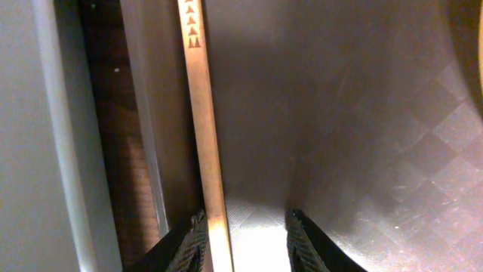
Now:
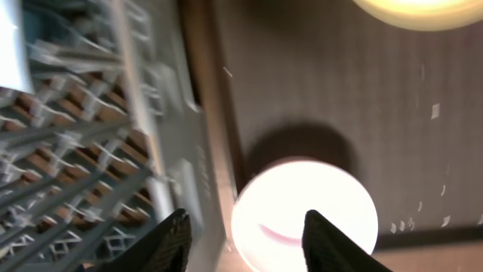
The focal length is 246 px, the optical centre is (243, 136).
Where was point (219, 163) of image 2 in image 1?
out of view
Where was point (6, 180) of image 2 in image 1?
out of view
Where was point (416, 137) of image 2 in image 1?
out of view
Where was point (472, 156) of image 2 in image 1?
out of view
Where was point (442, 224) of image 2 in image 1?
out of view
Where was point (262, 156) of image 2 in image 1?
out of view
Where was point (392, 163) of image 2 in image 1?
out of view
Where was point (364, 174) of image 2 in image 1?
out of view
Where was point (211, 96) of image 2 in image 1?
out of view
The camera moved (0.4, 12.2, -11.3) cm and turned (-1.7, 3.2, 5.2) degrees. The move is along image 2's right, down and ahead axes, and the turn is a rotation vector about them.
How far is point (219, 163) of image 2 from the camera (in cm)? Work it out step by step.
Match in image 1: out of view, so can't triangulate
Depth by eye ~ 24.2 cm
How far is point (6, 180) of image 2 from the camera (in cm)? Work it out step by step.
Match in image 1: out of view, so can't triangulate
Depth by eye ~ 25.1 cm
